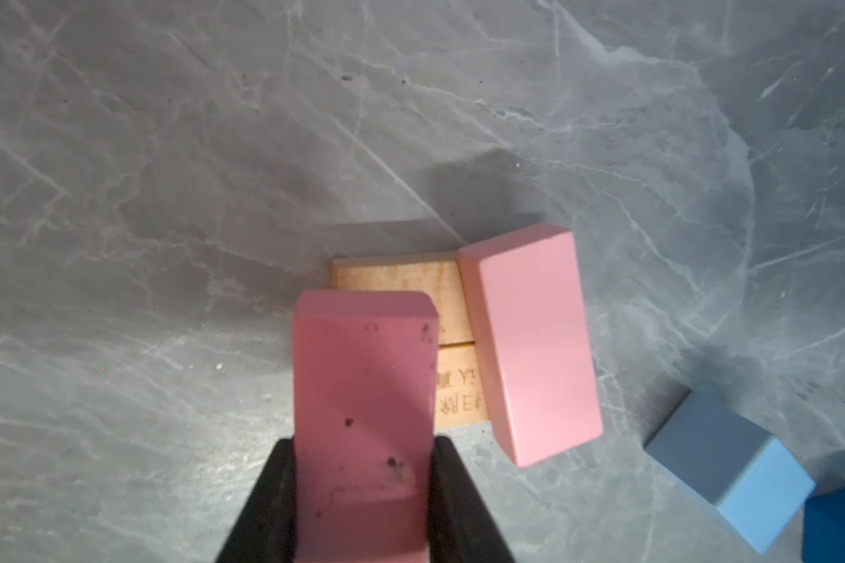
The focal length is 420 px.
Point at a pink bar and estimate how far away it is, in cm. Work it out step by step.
Location: (363, 334)
Edge pixels: (294, 443), (431, 445)
Size in pixels = sqrt((431 - 294)^2 + (445 - 443)^2) = 137 px
True size: about 2.7 cm
Distance from the camera = focal length * true size / size in pixels = 420 * 2.7 / 137 = 8.3 cm
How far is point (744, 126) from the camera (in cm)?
15.9
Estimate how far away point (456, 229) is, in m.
0.142
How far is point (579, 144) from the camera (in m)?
0.147
